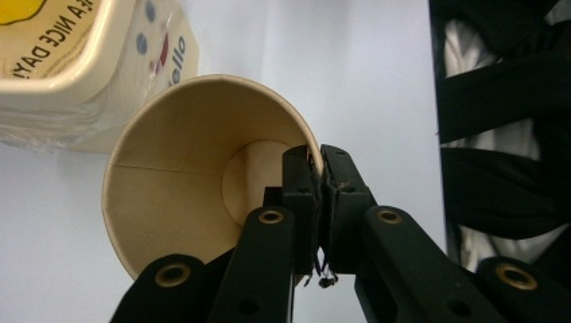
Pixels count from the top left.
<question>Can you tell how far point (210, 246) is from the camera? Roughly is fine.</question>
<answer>Roughly 16 cm.</answer>
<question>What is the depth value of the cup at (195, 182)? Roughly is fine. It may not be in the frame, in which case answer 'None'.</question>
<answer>Roughly 17 cm.</answer>
